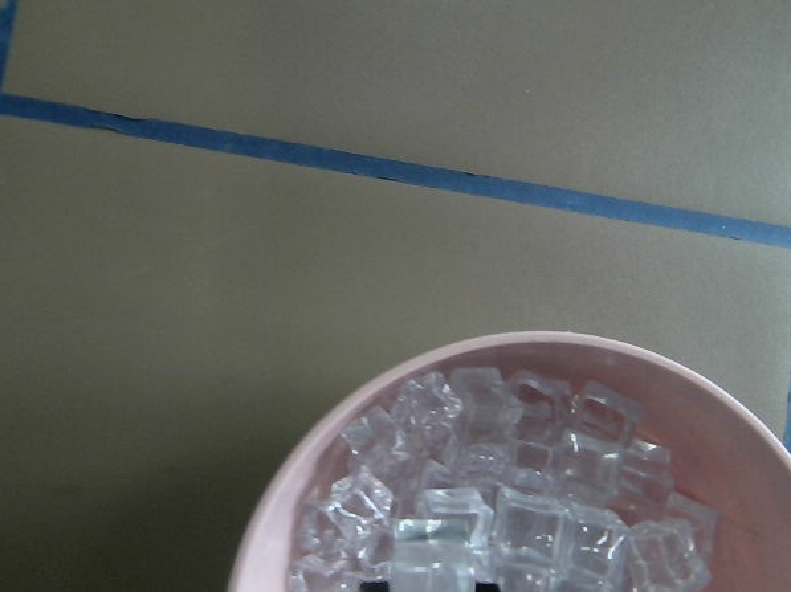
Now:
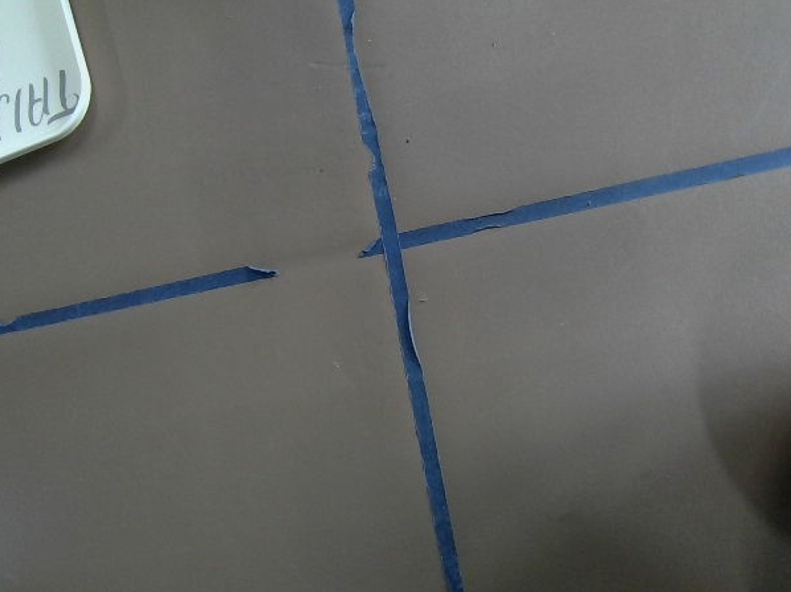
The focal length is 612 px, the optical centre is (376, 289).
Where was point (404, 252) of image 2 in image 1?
[0, 118]
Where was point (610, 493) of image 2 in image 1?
[121, 475]
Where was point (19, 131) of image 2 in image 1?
out of view
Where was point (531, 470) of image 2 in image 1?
[45, 422]
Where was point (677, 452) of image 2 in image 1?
[212, 452]
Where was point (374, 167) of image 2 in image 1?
[4, 4]
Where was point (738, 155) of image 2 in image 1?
[399, 157]
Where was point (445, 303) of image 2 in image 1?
[23, 196]
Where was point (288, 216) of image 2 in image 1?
out of view
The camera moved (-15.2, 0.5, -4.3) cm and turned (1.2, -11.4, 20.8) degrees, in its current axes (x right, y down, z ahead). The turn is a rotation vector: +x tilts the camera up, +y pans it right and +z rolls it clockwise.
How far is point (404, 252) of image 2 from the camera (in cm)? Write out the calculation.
Same point in image 1: (0, 118)
Lens distortion: small
Corrected for the turn = (0, 118) rotated by (-1.2, 11.4, -20.8) degrees = (121, 257)
Shift in x = 121 − 404 = -283 px
Pixels from centre = 121 − 376 = -255 px
Depth = (focal length × move right − pixels from centre × move ahead) / shift = (612 × (-15.2) − (-255) × (-4.3)) / (-283) = (-9302.4 − 1096.5) / (-283) = -10398.9 / (-283) = 36.7 cm
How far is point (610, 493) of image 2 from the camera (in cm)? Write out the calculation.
Same point in image 1: (121, 475)
Lens distortion: small
Corrected for the turn = (121, 475) rotated by (-1.2, 11.4, -20.8) degrees = (330, 534)
Shift in x = 330 − 610 = -280 px
Pixels from centre = 330 − 376 = -46 px
Depth = (focal length × move right − pixels from centre × move ahead) / shift = (612 × (-15.2) − (-46) × (-4.3)) / (-280) = (-9302.4 − 197.8) / (-280) = -9500.2 / (-280) = 33.9 cm
